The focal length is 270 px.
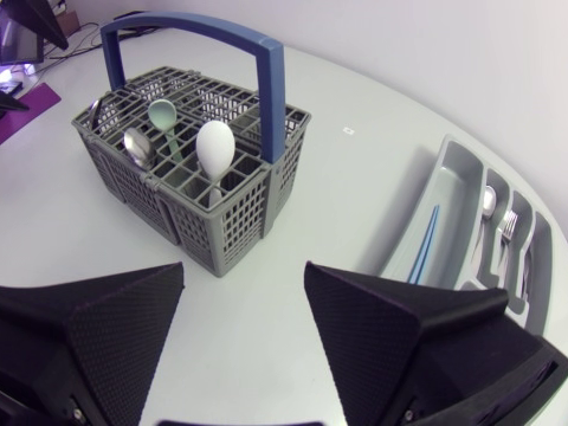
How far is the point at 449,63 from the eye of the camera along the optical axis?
453 mm

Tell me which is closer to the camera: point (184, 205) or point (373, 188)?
point (184, 205)

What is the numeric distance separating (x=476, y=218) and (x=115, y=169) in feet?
1.41

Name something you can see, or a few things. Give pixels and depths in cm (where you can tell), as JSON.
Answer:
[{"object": "white spoon", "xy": [214, 149], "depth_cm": 17.3}, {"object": "organizer", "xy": [457, 160], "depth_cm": 38.8}, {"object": "fork", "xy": [505, 227]}, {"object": "basket", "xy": [175, 188]}]

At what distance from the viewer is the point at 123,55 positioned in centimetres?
59.2

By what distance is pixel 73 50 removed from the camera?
65.6 cm

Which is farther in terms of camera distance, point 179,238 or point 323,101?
point 323,101

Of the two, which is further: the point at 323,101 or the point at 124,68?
the point at 124,68

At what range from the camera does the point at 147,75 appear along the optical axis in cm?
27.1

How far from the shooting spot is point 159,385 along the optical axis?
7.54 inches

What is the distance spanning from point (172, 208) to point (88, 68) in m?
0.72

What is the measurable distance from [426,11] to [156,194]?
0.63 metres

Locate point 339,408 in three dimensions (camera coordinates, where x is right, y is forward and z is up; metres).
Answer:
(0.058, 0.201, -0.183)

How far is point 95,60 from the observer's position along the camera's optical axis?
1.886 feet

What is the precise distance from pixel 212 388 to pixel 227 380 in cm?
1.6

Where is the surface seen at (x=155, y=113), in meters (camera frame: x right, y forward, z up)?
(-0.109, 0.202, 0.087)

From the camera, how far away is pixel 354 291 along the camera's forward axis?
7.6cm

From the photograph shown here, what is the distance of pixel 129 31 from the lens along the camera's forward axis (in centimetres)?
75.2
